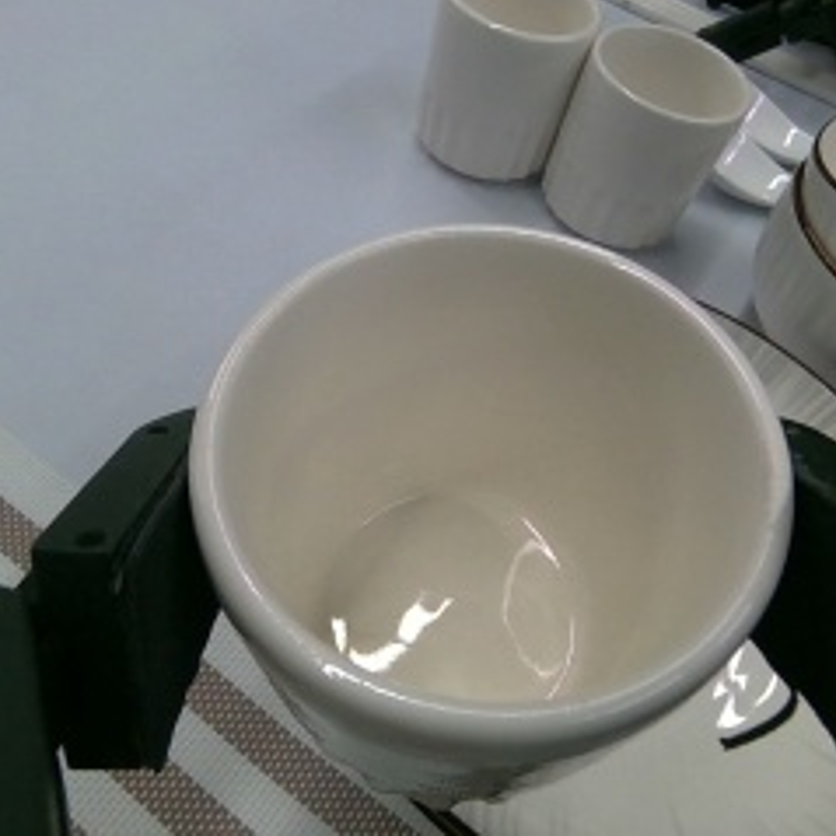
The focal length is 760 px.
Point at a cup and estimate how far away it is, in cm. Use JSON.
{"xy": [631, 110], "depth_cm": 26.8}
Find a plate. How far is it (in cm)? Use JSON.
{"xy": [732, 767], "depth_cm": 19.0}
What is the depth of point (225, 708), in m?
0.192
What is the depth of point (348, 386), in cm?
11.0
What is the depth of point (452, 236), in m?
0.105
